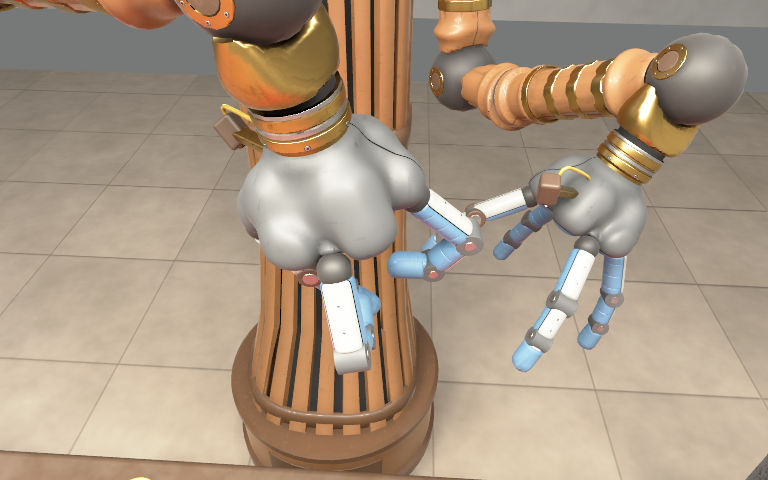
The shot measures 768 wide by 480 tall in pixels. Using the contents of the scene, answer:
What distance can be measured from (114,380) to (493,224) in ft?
5.534

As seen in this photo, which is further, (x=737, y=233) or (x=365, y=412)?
(x=737, y=233)

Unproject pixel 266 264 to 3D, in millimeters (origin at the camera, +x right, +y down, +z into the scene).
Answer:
(-292, 61, 1330)

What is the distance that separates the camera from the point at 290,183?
0.328m

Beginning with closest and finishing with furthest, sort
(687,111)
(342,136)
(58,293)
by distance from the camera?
(342,136) → (687,111) → (58,293)

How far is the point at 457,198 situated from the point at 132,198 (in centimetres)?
162.0

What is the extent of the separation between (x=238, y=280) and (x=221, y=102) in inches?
69.02

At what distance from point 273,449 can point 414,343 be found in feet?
1.519

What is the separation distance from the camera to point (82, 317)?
2.045 metres

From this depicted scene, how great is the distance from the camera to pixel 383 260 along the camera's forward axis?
4.256 feet

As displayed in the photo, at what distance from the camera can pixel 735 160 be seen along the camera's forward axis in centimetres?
299.0

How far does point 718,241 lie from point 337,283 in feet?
8.545

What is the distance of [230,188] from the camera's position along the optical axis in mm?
2734

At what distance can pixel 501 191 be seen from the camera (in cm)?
273.2

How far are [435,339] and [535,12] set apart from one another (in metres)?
3.935

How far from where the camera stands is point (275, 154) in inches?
12.91

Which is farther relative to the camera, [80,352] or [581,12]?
[581,12]

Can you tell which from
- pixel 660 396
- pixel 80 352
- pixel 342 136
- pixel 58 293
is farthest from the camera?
pixel 58 293

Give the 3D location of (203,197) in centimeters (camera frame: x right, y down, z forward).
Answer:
(-90.2, -21.2, 267.0)

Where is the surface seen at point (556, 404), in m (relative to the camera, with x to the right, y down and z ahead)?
(0.569, 0.543, 1.764)

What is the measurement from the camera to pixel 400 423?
4.577ft

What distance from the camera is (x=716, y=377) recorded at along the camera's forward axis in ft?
6.077

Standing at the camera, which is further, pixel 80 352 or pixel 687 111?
pixel 80 352
